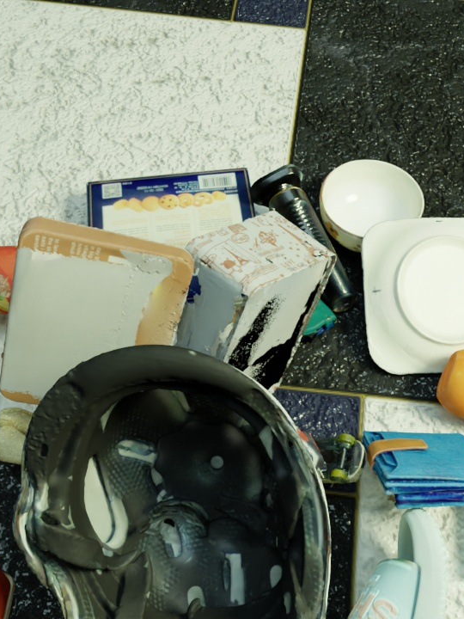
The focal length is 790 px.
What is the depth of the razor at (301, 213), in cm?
84.1
